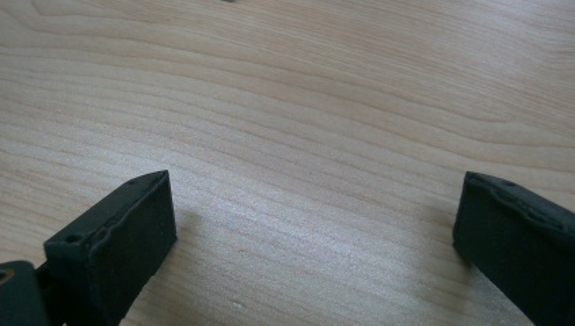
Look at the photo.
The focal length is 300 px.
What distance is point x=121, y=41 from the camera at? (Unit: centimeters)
Approx. 13.7 centimeters

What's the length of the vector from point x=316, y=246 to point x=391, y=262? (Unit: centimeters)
Approx. 2.4 centimeters

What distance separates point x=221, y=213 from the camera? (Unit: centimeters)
Approx. 10.1 centimeters

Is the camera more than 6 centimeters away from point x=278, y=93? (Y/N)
Y

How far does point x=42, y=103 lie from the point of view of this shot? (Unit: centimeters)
Approx. 12.2 centimeters

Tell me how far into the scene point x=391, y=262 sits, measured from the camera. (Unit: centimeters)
Approx. 9.4 centimeters

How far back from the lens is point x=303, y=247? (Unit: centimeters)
Approx. 9.6 centimeters

